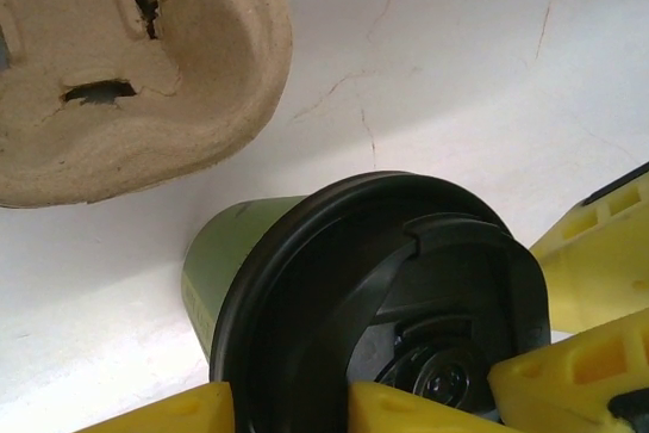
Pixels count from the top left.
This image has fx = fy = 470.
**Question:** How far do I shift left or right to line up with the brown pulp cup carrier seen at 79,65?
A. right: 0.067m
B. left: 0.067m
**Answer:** B

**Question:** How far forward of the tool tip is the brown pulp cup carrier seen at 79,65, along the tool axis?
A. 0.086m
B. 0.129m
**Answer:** A

